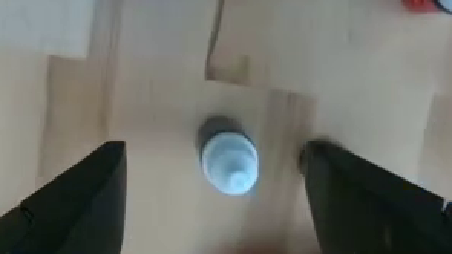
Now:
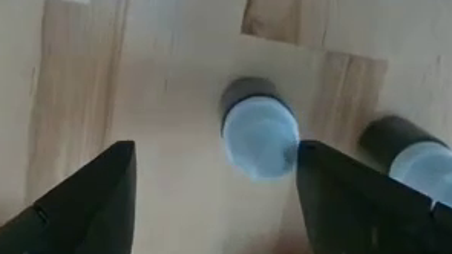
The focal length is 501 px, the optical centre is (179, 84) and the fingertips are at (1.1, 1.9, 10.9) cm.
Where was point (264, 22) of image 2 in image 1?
[221, 70]
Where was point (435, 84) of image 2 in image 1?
[354, 113]
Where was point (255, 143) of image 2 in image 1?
[225, 166]
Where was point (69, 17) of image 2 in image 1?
[70, 71]
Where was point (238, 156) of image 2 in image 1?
[213, 177]
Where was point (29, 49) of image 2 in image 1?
[37, 97]
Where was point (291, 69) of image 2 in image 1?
[245, 104]
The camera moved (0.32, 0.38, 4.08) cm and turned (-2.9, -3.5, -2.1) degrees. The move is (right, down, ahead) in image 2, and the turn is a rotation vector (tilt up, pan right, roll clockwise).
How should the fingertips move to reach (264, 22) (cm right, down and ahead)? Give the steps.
Match in image 1: (221, 70)
Lens distortion: small
Without the rotation = (221, 70) rotated by (2.9, 3.5, 2.1) degrees = (253, 47)
Parallax in y = 47 - 22 = 25 px
Pixels from centre = 47 - 84 = -37 px
Depth = (focal length * move down - pixels from centre * move ahead) / parallax = (501 * 0.38 - (-37) * 4.08) / 25 = (190.38 - (-150.96)) / 25 = 341.34 / 25 = 13.7 cm
Right of the camera = (x - centre x) * depth / focal length = (264 - 179) * 13.7 / 501 = 2.3 cm
Down from the camera = (y - centre y) * depth / focal length = (22 - 84) * 13.7 / 501 = -1.7 cm
From the fingertips = (right, down, depth) - fingertips = (2.3, -1.7, 13.7) - (1.1, 1.9, 10.9) = (1.2, -3.6, 2.8) cm
Between the fingers? no
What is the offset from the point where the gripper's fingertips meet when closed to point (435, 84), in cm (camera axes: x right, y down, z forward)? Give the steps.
Match in image 1: (354, 113)
Lens distortion: small
Without the rotation = (354, 113) rotated by (2.9, 3.5, 2.1) degrees = (388, 95)
Parallax in x = 388 - 435 = -47 px
Pixels from centre = 388 - 179 = 209 px
Depth = (focal length * move right - pixels from centre * move ahead) / parallax = (501 * 0.32 - 209 * 4.08) / (-47) = (160.32 - 852.72) / (-47) = -692.4 / (-47) = 14.7 cm
Right of the camera = (x - centre x) * depth / focal length = (435 - 179) * 14.7 / 501 = 7.5 cm
Down from the camera = (y - centre y) * depth / focal length = (84 - 84) * 14.7 / 501 = 0.0 cm
From the fingertips = (right, down, depth) - fingertips = (7.5, 0.0, 14.7) - (1.1, 1.9, 10.9) = (6.4, -1.9, 3.8) cm
Between the fingers? no
